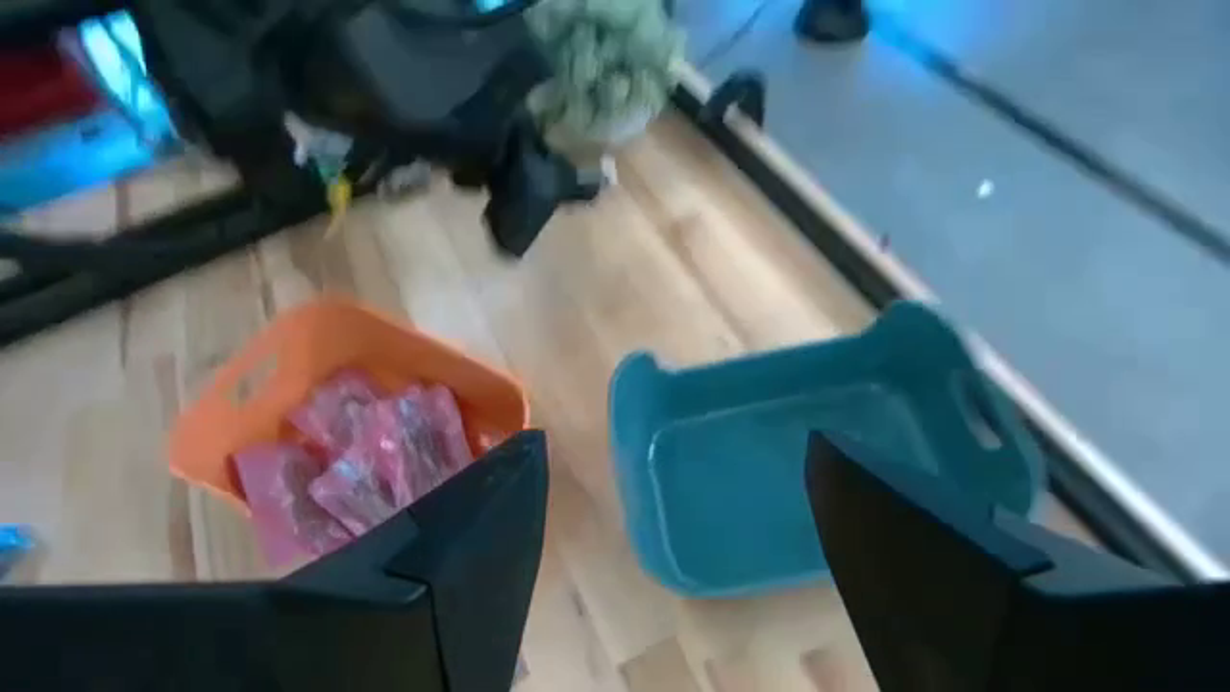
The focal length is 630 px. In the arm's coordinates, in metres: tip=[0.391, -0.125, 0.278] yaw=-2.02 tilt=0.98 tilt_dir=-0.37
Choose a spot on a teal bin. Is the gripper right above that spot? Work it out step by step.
Teal bin: at (715, 421)
Spot straight below the gripper: (710, 681)
Gap right in the image ≈ 0.015 m
Gap up in the image ≈ 0.154 m
Image right, in the arm's axes = (cos(yaw), sin(yaw)) = (cos(-2.02), sin(-2.02)) = (-0.434, -0.901)
Image up, in the arm's axes = (-sin(yaw), cos(yaw)) = (0.901, -0.434)
Move = gap right × image right + gap up × image up = 0.015 × (-0.434, -0.901) + 0.154 × (0.901, -0.434) = (0.132, -0.080) m
Goal = tip + move = (0.391, -0.125) + (0.132, -0.080) = (0.523, -0.205) m
Distance to move = √(0.132² + (-0.080)²) = 0.154 m
Lined up (within 0.02 m)? 0.154 ≥ 0.02, so no
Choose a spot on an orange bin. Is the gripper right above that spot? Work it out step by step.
Orange bin: at (331, 335)
Spot straight below the gripper: (710, 681)
Gap right in the image ≈ -0.247 m
Gap up in the image ≈ 0.210 m
Image right, in the arm's axes = (cos(yaw), sin(yaw)) = (cos(-2.02), sin(-2.02)) = (-0.434, -0.901)
Image up, in the arm's axes = (-sin(yaw), cos(yaw)) = (0.901, -0.434)
Move = gap right × image right + gap up × image up = -0.247 × (-0.434, -0.901) + 0.210 × (0.901, -0.434) = (0.296, 0.131) m
Goal = tip + move = (0.391, -0.125) + (0.296, 0.131) = (0.687, 0.006) m
Distance to move = √(0.296² + 0.131²) = 0.324 m
Lined up (within 0.02 m)? 0.324 ≥ 0.02, so no
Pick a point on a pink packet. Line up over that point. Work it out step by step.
Pink packet: at (327, 416)
Spot straight below the gripper: (710, 681)
Gap right in the image ≈ -0.250 m
Gap up in the image ≈ 0.161 m
Image right, in the arm's axes = (cos(yaw), sin(yaw)) = (cos(-2.02), sin(-2.02)) = (-0.434, -0.901)
Image up, in the arm's axes = (-sin(yaw), cos(yaw)) = (0.901, -0.434)
Move = gap right × image right + gap up × image up = -0.250 × (-0.434, -0.901) + 0.161 × (0.901, -0.434) = (0.254, 0.155) m
Goal = tip + move = (0.391, -0.125) + (0.254, 0.155) = (0.645, 0.030) m
Distance to move = √(0.254² + 0.155²) = 0.298 m
Already lined up (within 0.02 m)? 0.298 ≥ 0.02, so no
